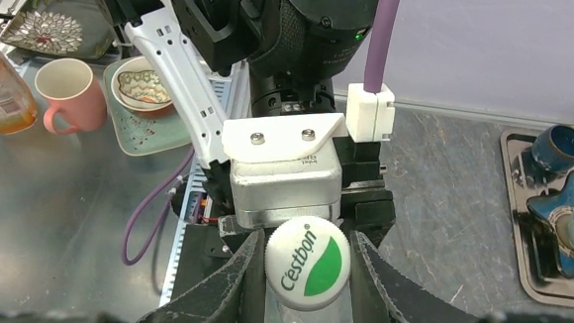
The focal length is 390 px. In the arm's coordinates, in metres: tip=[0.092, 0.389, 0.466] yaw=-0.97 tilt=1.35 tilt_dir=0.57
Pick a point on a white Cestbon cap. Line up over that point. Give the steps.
White Cestbon cap: pixel (307, 249)
Spot straight below the gripper: (309, 242)
Error right in the image ≈ -0.003 m
Error up in the image ≈ -0.008 m
Image right, in the arm's axes = (cos(yaw), sin(yaw)) = (cos(-0.97), sin(-0.97)) = (0.565, -0.825)
Image up, in the arm's axes = (-sin(yaw), cos(yaw)) = (0.825, 0.565)
Move = error right × image right + error up × image up = -0.003 × (0.565, -0.825) + (-0.008) × (0.825, 0.565) = (-0.008, -0.002) m
Target = tip + move = (0.092, 0.389) + (-0.008, -0.002) = (0.084, 0.387) m
Length of the move = √((-0.008)² + (-0.002)²) = 0.008 m
Lined up before moving (within 0.02 m)? 0.008 < 0.02, so yes
